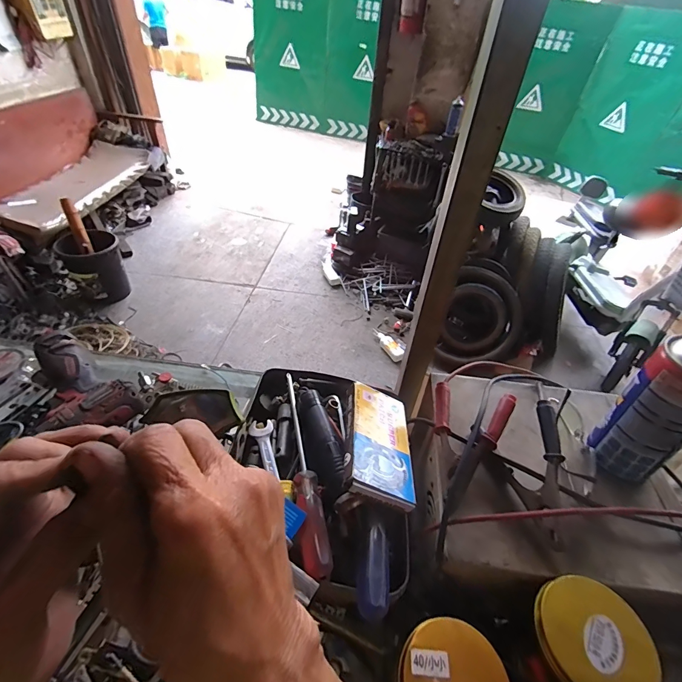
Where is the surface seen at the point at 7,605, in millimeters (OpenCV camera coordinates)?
(-136, 108, 147)

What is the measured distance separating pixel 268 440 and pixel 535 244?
2214 mm

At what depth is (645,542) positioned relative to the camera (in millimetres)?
350

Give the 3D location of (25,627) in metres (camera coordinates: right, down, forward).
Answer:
(-0.133, 0.121, 0.152)

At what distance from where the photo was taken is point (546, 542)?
33.7 cm

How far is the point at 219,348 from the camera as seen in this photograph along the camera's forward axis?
6.719 feet

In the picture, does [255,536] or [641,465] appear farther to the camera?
[641,465]

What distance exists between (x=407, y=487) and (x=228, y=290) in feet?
7.506

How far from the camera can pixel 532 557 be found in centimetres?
33.5

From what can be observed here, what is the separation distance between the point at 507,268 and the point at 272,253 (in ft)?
5.524

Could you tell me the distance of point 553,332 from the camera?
7.253 ft

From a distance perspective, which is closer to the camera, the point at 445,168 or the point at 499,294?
the point at 499,294

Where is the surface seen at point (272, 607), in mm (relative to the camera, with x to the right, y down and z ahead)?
(-30, 116, 157)

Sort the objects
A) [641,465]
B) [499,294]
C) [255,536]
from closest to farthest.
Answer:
[255,536] < [641,465] < [499,294]

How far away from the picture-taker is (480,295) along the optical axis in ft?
6.965

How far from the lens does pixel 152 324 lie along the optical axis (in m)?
2.117

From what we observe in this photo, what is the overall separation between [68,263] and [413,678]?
2.790m

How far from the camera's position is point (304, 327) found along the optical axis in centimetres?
223.6

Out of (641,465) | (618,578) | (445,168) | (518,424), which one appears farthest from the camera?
(445,168)

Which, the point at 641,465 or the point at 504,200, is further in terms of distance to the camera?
the point at 504,200

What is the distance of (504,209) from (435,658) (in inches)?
93.09

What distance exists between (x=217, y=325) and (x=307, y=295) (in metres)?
0.625

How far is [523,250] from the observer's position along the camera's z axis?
2.153 m
